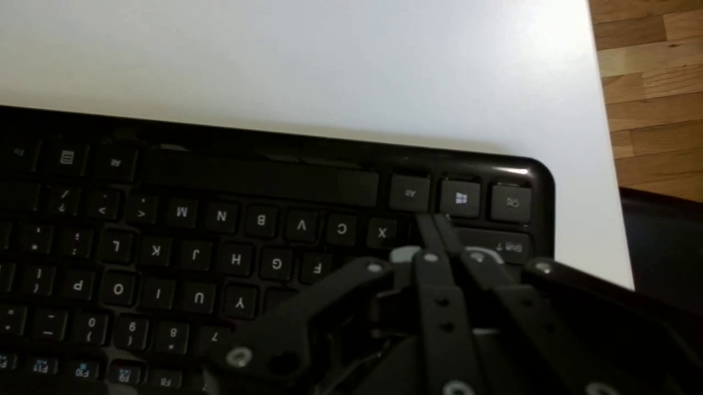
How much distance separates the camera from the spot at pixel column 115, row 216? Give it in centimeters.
19.0 cm

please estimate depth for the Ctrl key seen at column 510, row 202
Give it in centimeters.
18.7 cm

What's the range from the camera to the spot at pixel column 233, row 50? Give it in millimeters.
212 mm

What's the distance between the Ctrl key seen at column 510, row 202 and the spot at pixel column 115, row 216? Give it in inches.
7.3 in

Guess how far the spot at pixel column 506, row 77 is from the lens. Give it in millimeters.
208 mm

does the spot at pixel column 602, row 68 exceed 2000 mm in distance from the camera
No

